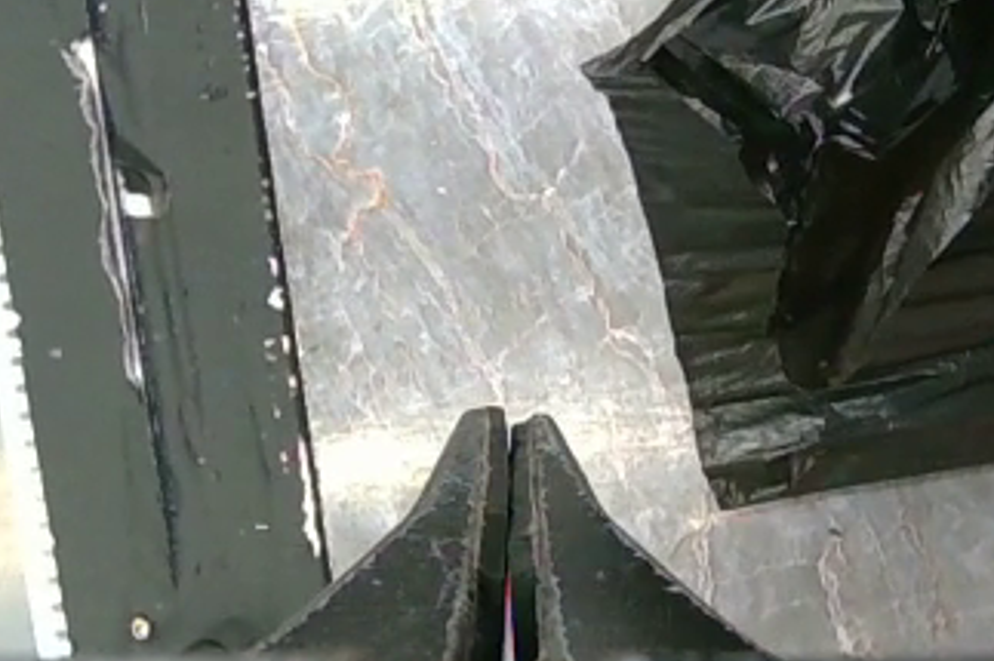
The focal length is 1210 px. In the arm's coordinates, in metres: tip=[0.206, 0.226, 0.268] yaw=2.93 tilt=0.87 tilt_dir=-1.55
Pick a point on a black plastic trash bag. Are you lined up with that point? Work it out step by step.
Black plastic trash bag: at (881, 109)
Where the gripper would land if lowered vertically: (709, 319)
Gap right in the image ≈ 0.044 m
Gap up in the image ≈ 0.039 m
Image right, in the arm's axes = (cos(yaw), sin(yaw)) = (cos(2.93), sin(2.93)) = (-0.978, 0.210)
Image up, in the arm's axes = (-sin(yaw), cos(yaw)) = (-0.210, -0.978)
Move = gap right × image right + gap up × image up = 0.044 × (-0.978, 0.210) + 0.039 × (-0.210, -0.978) = (-0.051, -0.029) m
New position = tip + move = (0.206, 0.226) + (-0.051, -0.029) = (0.155, 0.197) m
Distance to move = √((-0.051)² + (-0.029)²) = 0.059 m
Lined up (within 0.02 m)? 0.059 ≥ 0.02, so no
